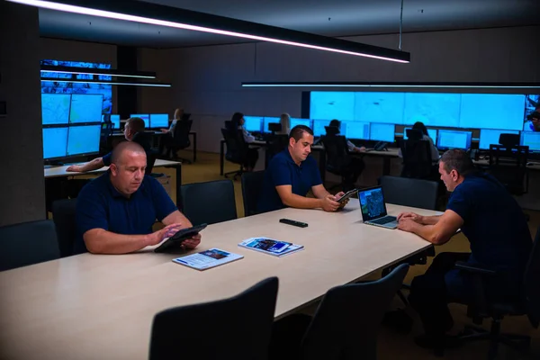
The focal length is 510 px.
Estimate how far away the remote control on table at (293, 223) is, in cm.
338.8
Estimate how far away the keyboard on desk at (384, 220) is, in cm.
355.1
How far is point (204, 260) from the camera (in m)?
2.566
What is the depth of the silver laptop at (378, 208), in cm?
354.9
